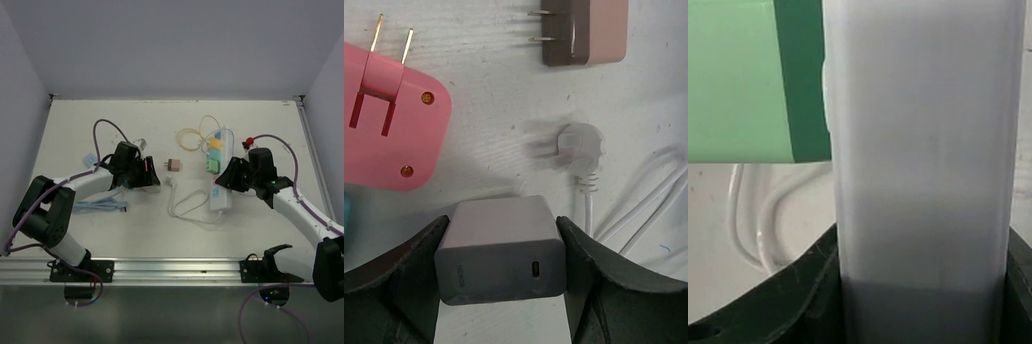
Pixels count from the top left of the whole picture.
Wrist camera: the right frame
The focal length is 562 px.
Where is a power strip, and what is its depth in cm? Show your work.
Location: (927, 94)
Edge pixels: (833, 152), (1015, 152)
Apparent span = 1015 - 833 = 182 px
Real span: about 2.9 cm
Distance from the camera = focal length * real span / apparent span = 562 * 2.9 / 182 = 9.0 cm
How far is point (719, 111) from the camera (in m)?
0.113
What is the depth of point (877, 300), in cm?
9.9
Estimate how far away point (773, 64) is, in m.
0.108
